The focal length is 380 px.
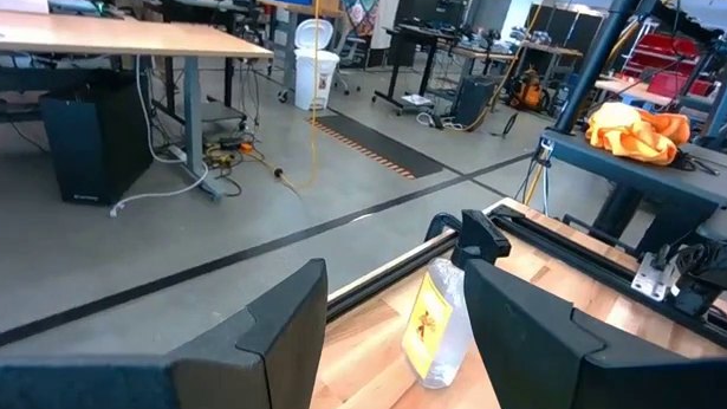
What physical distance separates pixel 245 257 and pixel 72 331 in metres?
0.748

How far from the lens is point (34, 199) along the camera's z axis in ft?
6.581

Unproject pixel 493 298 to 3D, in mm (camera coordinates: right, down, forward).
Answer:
(29, 21, 86)

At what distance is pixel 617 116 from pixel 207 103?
3159 mm

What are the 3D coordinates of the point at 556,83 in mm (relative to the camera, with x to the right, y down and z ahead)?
(2955, -1858, 5864)

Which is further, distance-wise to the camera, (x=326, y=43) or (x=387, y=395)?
(x=326, y=43)

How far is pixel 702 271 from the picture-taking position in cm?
62.7

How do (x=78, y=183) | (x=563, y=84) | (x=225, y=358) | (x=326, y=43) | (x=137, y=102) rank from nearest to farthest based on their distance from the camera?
(x=225, y=358) < (x=78, y=183) < (x=137, y=102) < (x=326, y=43) < (x=563, y=84)

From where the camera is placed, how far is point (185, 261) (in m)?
1.821

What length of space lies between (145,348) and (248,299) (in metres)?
0.428

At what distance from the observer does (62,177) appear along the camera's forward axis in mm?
1946

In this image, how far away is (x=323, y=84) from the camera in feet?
13.574

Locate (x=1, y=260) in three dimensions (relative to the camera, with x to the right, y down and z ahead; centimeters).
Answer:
(-154.5, 24.0, 161.4)

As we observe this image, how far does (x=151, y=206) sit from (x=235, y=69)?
6.151ft

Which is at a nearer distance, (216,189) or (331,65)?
(216,189)

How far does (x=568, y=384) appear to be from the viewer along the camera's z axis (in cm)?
6.1

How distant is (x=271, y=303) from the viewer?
0.251 ft

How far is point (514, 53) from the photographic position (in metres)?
5.144

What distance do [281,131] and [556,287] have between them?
315.6 cm

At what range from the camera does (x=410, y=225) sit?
8.280ft

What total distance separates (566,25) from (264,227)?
5269 mm

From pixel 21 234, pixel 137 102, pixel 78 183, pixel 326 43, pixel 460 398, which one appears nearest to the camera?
pixel 460 398

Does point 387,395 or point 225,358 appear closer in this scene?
point 225,358
